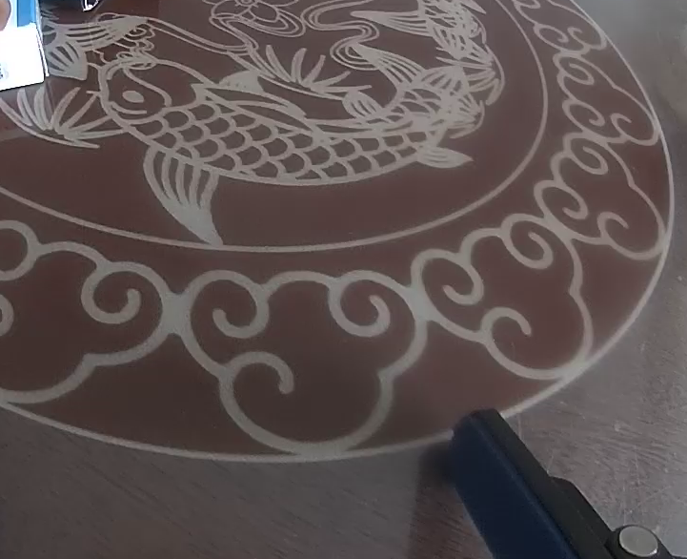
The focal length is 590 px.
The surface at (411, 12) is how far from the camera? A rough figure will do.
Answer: 22 centimeters
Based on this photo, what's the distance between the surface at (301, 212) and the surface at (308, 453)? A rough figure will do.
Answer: 6 centimeters
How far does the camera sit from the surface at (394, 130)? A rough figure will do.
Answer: 17 centimeters
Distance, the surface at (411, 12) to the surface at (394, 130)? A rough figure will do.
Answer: 8 centimeters
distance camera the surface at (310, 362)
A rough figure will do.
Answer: 13 centimeters
